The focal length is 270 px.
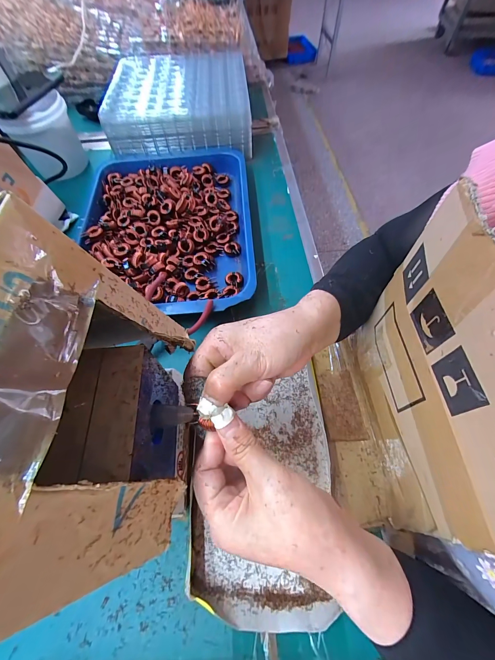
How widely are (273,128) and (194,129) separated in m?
0.216

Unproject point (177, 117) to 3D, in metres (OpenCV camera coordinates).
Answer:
(-0.130, -0.397, 0.509)

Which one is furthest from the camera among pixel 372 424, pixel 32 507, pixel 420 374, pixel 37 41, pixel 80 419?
pixel 37 41

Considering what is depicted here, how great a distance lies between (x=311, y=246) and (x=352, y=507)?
0.379 metres

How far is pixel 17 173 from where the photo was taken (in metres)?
0.402

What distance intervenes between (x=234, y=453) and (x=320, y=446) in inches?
6.19

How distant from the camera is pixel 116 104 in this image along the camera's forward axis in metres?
0.552

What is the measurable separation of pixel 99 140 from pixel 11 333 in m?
0.741

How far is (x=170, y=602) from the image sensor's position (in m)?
0.261

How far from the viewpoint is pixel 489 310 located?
150 millimetres

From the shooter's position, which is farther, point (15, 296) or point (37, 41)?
point (37, 41)

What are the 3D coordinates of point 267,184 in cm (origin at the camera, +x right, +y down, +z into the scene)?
(4.1, -29.2, 54.7)

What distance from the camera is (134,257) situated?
0.419 metres

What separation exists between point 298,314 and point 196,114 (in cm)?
49.8

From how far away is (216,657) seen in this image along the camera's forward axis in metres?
0.241

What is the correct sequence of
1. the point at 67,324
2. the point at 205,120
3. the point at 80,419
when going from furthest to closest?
the point at 205,120, the point at 80,419, the point at 67,324

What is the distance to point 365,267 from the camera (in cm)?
29.9

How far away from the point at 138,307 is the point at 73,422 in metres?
0.085

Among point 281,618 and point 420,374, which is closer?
point 420,374

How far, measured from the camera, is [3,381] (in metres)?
0.109

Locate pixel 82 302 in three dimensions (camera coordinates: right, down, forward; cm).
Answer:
(-9.2, -1.5, 15.1)

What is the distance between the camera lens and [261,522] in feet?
0.563
